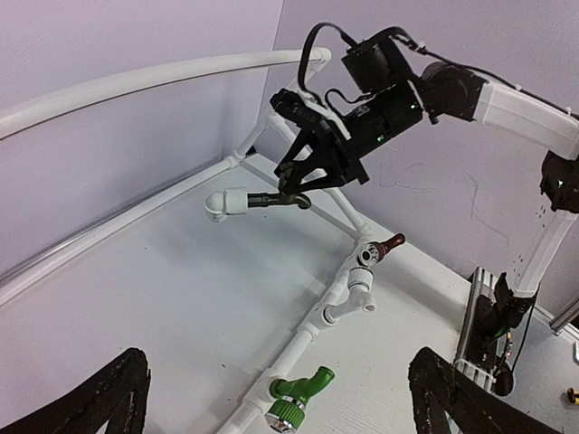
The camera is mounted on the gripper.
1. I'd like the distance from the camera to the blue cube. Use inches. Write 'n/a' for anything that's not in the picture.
n/a
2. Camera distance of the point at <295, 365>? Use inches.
Approximately 17.3 inches.
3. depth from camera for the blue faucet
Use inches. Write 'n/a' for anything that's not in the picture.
n/a
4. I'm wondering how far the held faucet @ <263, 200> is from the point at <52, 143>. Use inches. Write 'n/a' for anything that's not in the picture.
Approximately 15.3 inches.
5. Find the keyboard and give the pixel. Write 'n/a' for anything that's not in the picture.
n/a
